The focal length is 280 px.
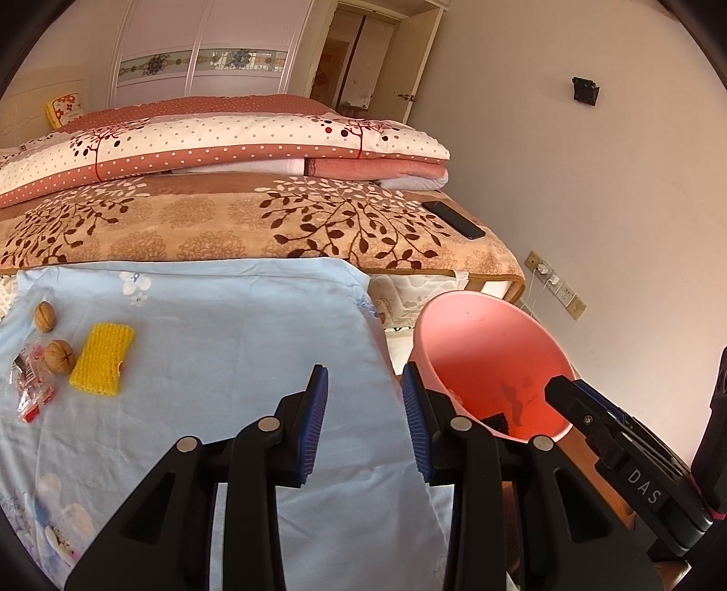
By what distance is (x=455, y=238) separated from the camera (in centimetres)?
52.8

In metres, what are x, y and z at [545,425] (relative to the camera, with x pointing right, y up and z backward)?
(0.221, -0.153, -0.264)

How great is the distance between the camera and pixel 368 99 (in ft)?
9.309

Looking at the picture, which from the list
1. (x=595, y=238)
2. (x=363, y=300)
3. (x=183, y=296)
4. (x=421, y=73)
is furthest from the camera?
(x=421, y=73)

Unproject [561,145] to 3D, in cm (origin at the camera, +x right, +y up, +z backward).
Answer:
(99.3, 77.8, -98.5)

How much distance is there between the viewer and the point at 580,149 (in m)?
0.893

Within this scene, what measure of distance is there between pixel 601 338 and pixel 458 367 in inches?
40.23

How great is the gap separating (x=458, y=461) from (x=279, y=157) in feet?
1.971

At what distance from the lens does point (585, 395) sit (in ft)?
0.367

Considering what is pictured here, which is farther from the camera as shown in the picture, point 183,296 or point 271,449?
point 183,296

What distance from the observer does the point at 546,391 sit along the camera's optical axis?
137 millimetres

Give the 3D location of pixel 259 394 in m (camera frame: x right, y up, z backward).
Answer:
(-0.088, -0.079, -0.214)

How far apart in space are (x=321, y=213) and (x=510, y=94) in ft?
5.385

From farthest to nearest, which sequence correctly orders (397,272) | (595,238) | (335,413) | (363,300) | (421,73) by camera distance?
1. (421,73)
2. (595,238)
3. (397,272)
4. (363,300)
5. (335,413)

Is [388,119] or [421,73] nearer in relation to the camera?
[421,73]

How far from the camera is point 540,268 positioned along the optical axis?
1179 mm

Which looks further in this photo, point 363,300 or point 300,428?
point 363,300

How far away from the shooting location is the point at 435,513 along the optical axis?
0.503 feet

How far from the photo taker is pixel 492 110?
135.0 centimetres

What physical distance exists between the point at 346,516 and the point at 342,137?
0.613m

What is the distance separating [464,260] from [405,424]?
0.386m

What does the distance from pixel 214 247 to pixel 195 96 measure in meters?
1.457

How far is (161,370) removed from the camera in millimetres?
195
